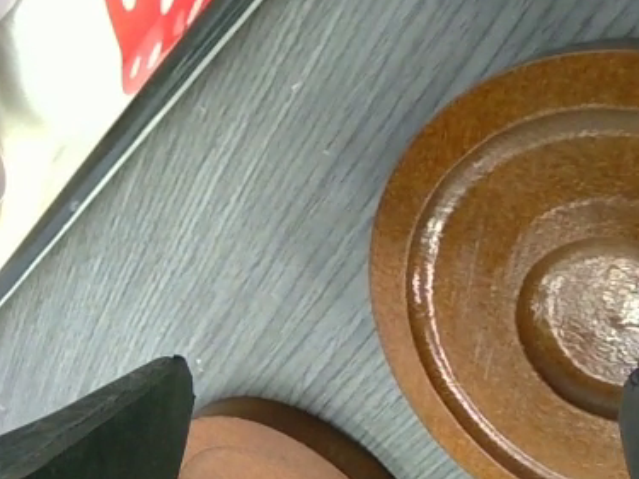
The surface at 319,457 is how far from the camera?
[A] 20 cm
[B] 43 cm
[A]

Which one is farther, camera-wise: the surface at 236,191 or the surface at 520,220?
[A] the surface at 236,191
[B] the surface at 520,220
[A]

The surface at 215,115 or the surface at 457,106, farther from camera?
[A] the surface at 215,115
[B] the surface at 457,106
[A]

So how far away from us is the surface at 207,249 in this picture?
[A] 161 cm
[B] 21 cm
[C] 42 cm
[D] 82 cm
[B]

